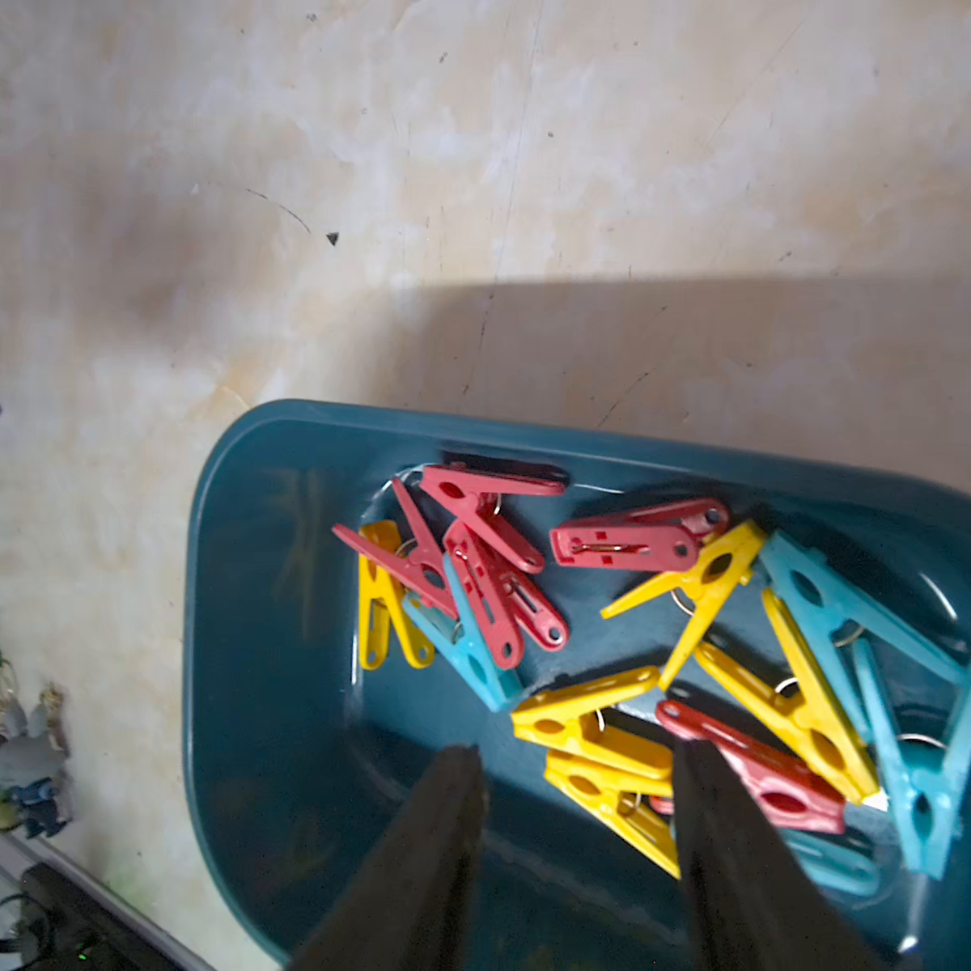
Image question: is the yellow A-shaped plastic clothespin located at (600, 786) up or down from the red clothespin located at (655, 537)?
down
Is the red clothespin located at (655, 537) currently positioned left of the claw?
no
